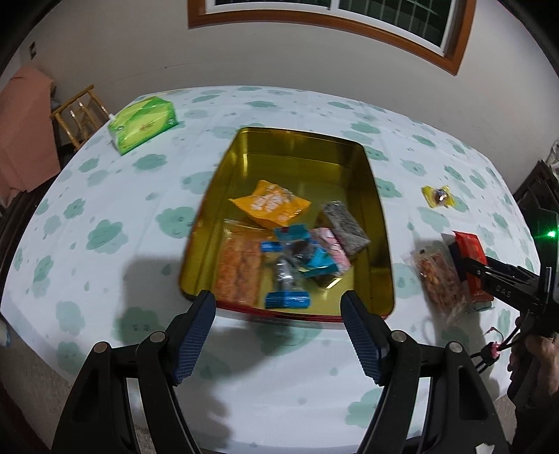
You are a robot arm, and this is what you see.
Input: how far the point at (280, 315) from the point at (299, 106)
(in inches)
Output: Estimated: 17.7 inches.
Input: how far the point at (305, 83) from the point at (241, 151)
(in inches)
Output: Estimated: 40.0 inches.
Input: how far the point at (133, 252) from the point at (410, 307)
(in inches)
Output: Estimated: 12.7 inches.
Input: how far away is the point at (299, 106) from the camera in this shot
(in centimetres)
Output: Estimated at 42.2 centimetres.
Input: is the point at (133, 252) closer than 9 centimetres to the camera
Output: no
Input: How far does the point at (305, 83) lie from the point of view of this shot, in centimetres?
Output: That's 96.4 centimetres.
